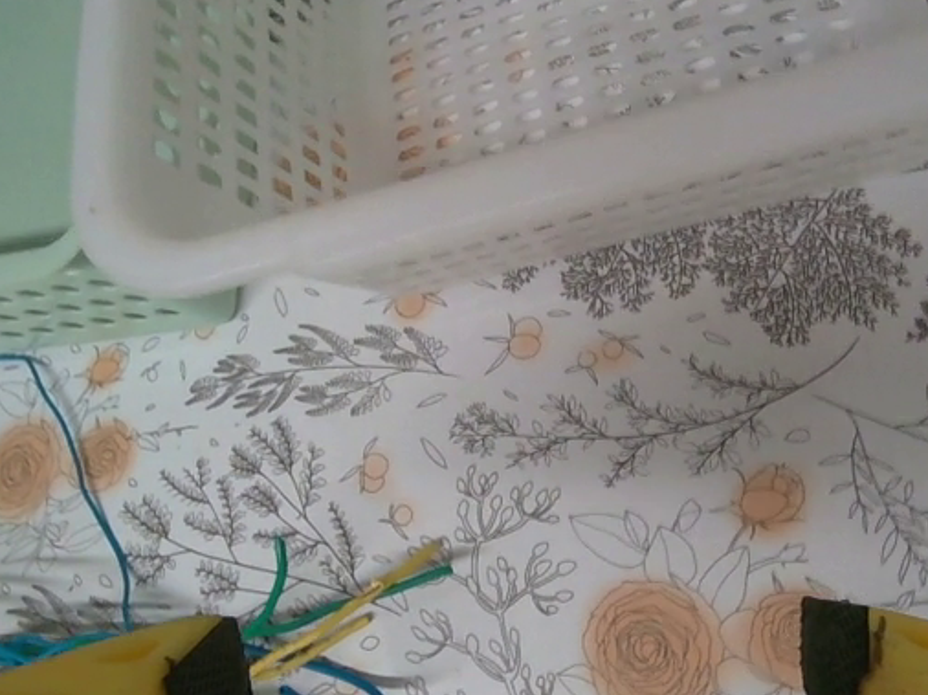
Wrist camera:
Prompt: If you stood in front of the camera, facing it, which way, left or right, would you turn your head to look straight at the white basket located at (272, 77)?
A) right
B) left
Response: A) right

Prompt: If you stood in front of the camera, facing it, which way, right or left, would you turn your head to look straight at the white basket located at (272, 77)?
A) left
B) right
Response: B) right

